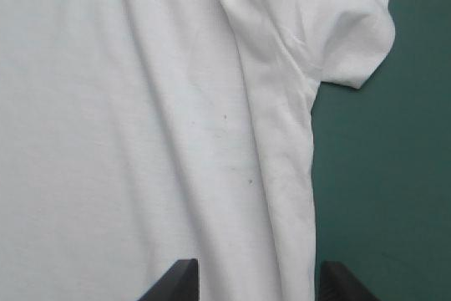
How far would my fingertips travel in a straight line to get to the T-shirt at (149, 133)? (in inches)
About 8.7 inches from the T-shirt at (149, 133).

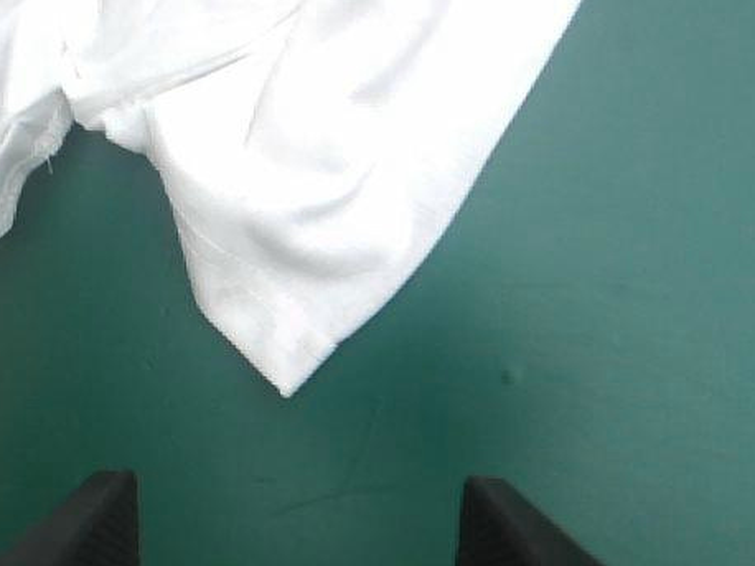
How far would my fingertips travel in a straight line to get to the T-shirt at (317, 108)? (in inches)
About 5.2 inches from the T-shirt at (317, 108).

